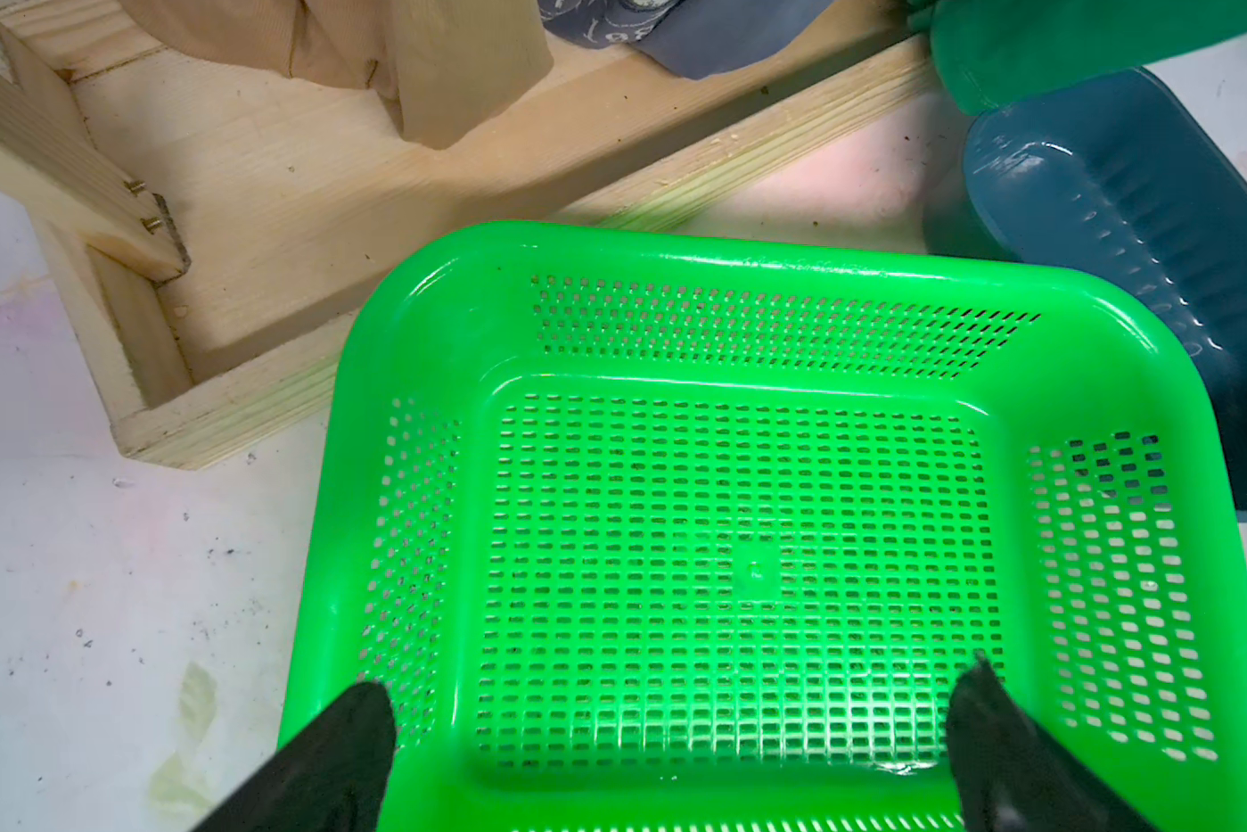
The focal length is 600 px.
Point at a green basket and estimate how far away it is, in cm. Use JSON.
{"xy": [711, 481], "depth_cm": 32.1}
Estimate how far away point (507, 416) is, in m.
0.317
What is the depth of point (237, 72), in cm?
34.5
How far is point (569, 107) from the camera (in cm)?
36.6
